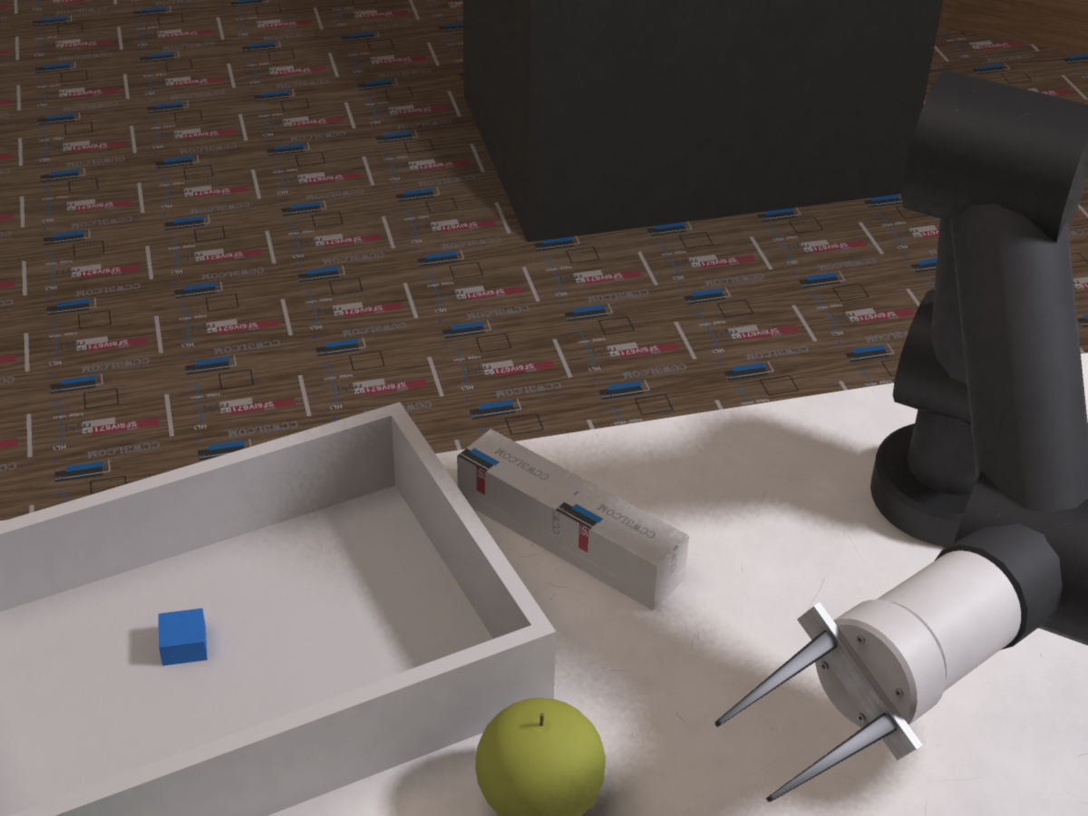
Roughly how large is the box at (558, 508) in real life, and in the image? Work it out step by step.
Actual span ≈ 19.4 cm
Edge pixels: (460, 453), (682, 579)
Span in the image = √((682 - 460)² + (579 - 453)²) = 255 px
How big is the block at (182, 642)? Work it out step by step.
Actual span ≈ 3.6 cm
Edge pixels: (179, 611), (185, 662)
Span in the image = √((185 - 179)² + (662 - 611)²) = 51 px
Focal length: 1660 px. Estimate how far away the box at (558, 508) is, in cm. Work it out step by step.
Distance from the camera = focal length · actual span / span in the image = 1660 · 19.4 / 255 = 126.3 cm
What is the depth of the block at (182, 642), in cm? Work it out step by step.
Distance from the camera = focal length · actual span / span in the image = 1660 · 3.6 / 51 = 117.2 cm
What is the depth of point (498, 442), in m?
1.271
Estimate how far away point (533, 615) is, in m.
1.098
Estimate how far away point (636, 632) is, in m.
1.188
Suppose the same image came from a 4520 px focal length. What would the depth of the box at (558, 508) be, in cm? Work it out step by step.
Distance from the camera = focal length · actual span / span in the image = 4520 · 19.4 / 255 = 343.9 cm
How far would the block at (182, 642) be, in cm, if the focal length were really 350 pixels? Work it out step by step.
Distance from the camera = focal length · actual span / span in the image = 350 · 3.6 / 51 = 24.7 cm
